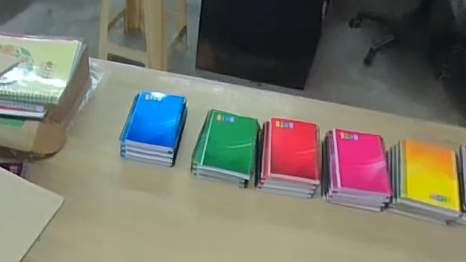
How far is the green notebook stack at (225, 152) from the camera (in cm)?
77.7
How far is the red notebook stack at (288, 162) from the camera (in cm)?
76.1
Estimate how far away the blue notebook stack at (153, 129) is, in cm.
80.7
